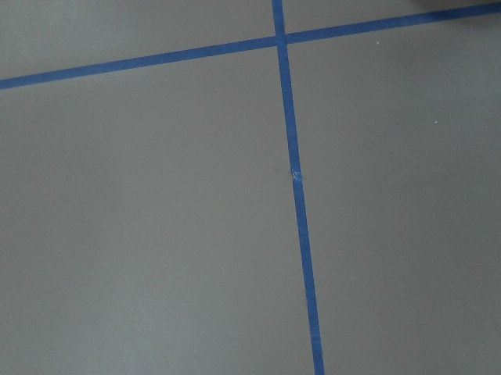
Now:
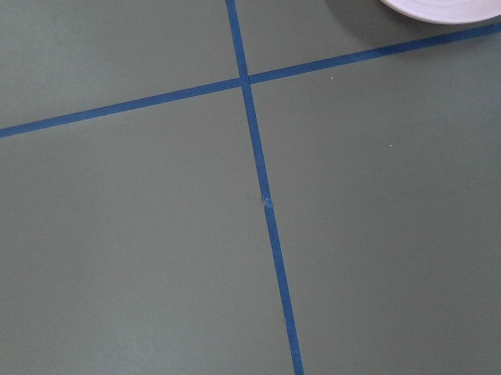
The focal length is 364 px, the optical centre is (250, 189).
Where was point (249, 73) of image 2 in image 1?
[286, 32]
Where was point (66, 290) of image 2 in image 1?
[74, 256]
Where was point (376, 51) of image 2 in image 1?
[430, 15]
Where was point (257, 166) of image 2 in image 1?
[289, 135]
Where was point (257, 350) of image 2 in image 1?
[275, 331]
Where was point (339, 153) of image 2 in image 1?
[379, 127]
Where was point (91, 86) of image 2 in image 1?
[110, 36]
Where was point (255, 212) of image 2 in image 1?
[282, 186]
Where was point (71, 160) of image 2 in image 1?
[85, 117]
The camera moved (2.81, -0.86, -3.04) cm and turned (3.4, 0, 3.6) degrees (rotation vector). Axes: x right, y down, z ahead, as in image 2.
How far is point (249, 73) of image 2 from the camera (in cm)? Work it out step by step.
In image 1: (286, 32)
Lens distortion: small
Without the rotation = (286, 32) rotated by (-3.4, 0, -3.6) degrees = (276, 55)
Parallax in x = 276 − 249 = 27 px
Pixels from centre = 276 − 250 = 26 px
Depth = (focal length × move right − pixels from centre × move ahead) ÷ parallax = (364 × 2.81 − 26 × (-3.04)) ÷ 27 = (1022.84 − (-79.04)) ÷ 27 = 1101.88 ÷ 27 = 40.8 cm
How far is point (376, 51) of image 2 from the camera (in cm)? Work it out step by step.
In image 1: (430, 15)
Lens distortion: small
Without the rotation = (430, 15) rotated by (-3.4, 0, -3.6) degrees = (415, 30)
Parallax in x = 415 − 376 = 39 px
Pixels from centre = 415 − 250 = 165 px
Depth = (focal length × move right − pixels from centre × move ahead) ÷ parallax = (364 × 2.81 − 165 × (-3.04)) ÷ 39 = (1022.84 − (-501.6)) ÷ 39 = 1524.44 ÷ 39 = 39.1 cm
